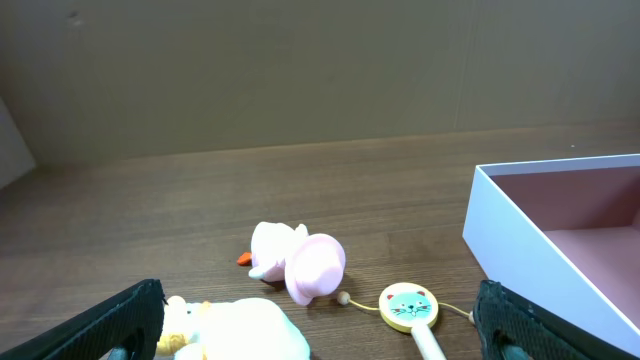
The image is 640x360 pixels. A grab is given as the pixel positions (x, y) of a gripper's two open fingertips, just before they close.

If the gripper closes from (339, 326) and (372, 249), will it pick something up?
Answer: No

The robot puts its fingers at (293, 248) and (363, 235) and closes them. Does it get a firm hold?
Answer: No

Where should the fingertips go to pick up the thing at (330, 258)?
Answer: [[277, 279], [355, 264]]

